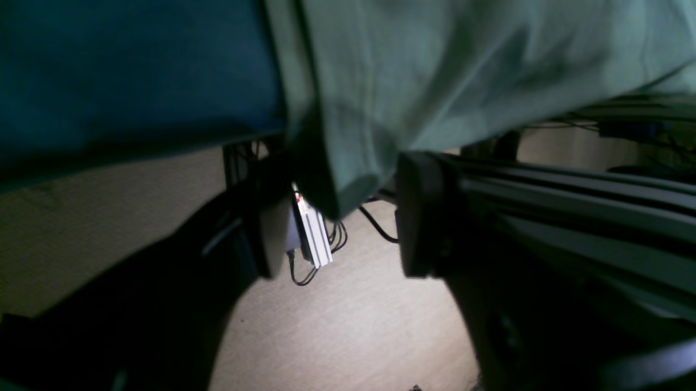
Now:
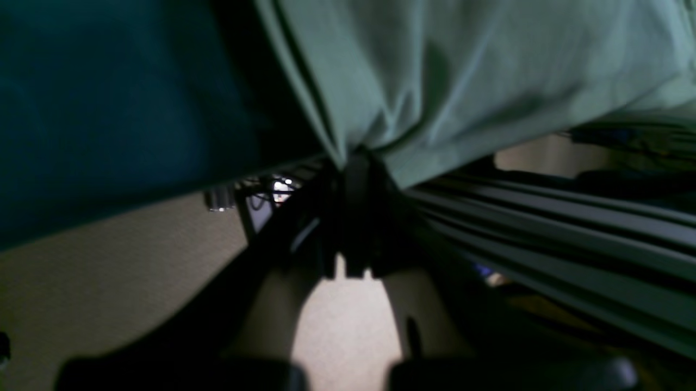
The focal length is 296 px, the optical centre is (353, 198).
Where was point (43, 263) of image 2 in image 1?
[77, 247]
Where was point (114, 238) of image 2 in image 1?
[142, 226]
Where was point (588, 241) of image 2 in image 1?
[616, 215]
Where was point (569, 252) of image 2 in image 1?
[596, 227]
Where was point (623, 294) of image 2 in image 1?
[653, 269]
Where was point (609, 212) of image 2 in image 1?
[639, 188]
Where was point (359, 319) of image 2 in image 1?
[375, 314]
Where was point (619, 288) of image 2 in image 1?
[648, 262]
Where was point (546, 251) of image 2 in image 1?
[572, 227]
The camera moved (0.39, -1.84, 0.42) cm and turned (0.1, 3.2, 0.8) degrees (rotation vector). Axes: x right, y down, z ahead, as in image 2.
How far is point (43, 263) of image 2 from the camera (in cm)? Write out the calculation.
Match in image 1: (77, 247)
Lens distortion: too large to triangulate
Estimated depth ≈ 62.0 cm
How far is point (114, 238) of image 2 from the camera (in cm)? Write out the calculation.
Match in image 1: (142, 226)
Lens distortion: small
Corrected for the turn = (142, 226) rotated by (-0.1, -3.2, -0.8) degrees = (116, 231)
Disparity in y = 231 − 238 = -7 px, too small to triangulate
Estimated depth ≈ 67.7 cm
